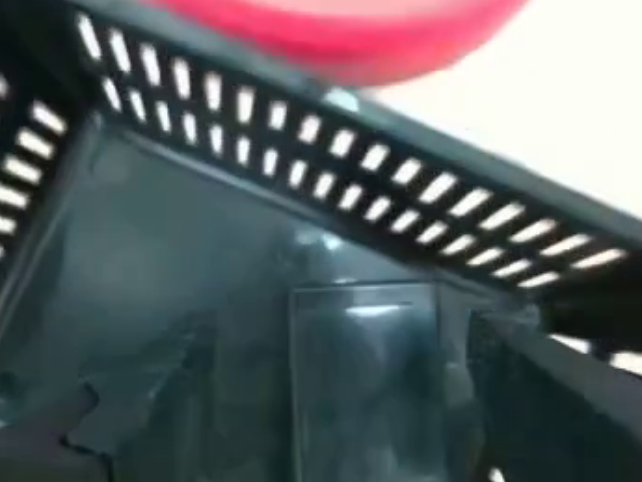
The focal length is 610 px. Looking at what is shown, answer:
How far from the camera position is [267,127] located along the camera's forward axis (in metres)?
0.124

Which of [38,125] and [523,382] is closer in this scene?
[523,382]

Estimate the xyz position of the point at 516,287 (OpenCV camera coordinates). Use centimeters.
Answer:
(4.8, 1.1, 15.4)

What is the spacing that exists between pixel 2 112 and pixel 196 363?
0.077 meters

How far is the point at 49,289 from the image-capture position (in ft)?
0.495

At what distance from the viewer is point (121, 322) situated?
0.152 m

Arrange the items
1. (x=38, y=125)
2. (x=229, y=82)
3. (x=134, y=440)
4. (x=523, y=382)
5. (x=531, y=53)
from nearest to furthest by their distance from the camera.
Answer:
(x=134, y=440) → (x=523, y=382) → (x=229, y=82) → (x=38, y=125) → (x=531, y=53)

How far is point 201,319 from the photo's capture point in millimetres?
153

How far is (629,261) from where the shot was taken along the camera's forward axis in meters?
0.117

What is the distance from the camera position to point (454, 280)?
6.16 inches

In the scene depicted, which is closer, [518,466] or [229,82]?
[518,466]

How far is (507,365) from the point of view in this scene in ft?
0.300

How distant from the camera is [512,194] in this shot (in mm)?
111

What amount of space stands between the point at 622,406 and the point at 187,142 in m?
0.112

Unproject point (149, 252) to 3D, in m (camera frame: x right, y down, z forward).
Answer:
(-0.044, 0.003, 0.154)

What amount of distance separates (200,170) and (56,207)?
0.038 metres

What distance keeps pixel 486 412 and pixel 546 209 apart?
3.8cm

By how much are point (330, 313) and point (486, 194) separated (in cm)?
4.6

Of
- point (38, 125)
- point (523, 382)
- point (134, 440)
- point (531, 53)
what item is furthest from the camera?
point (531, 53)

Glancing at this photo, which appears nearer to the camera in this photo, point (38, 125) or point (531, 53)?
point (38, 125)

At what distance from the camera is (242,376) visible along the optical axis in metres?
0.153

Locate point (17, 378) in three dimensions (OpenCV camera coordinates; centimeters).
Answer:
(-7.6, 3.5, 14.8)
